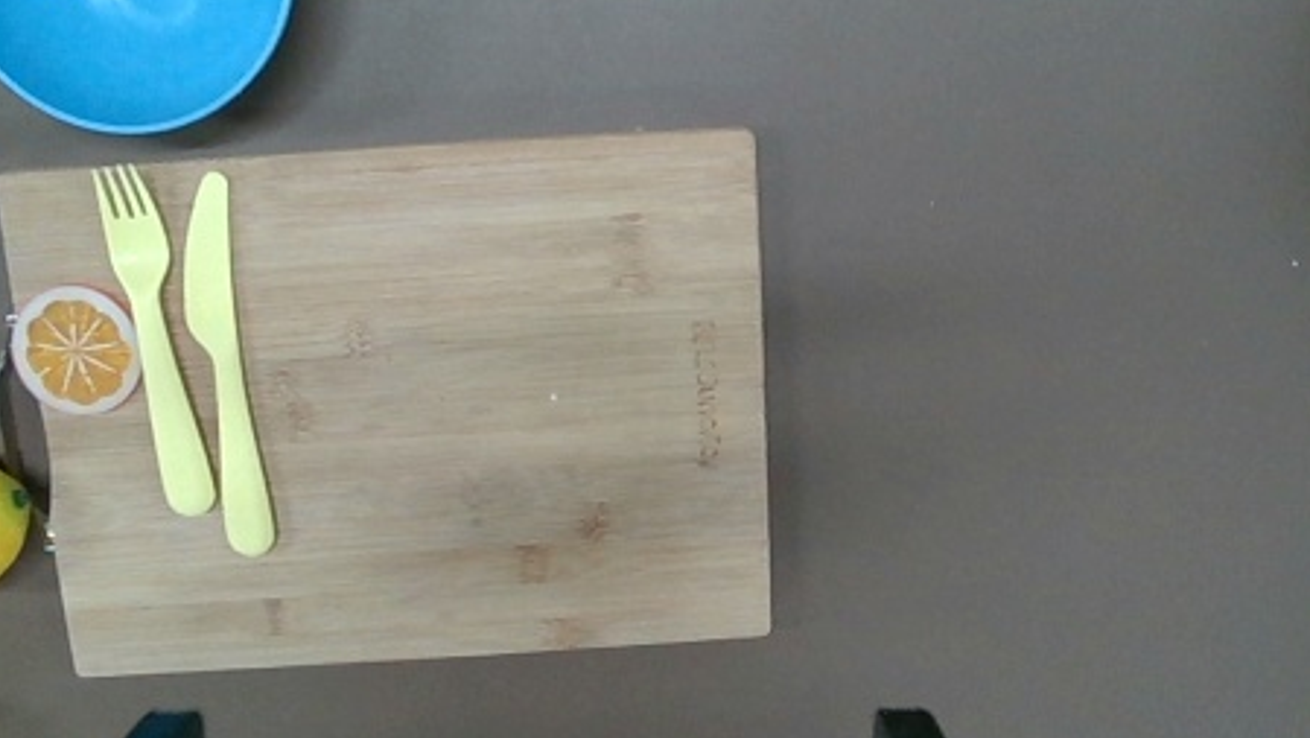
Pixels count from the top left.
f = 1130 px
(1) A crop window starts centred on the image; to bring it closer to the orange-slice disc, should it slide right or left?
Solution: Left
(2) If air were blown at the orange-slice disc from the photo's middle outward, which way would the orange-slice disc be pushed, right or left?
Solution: Left
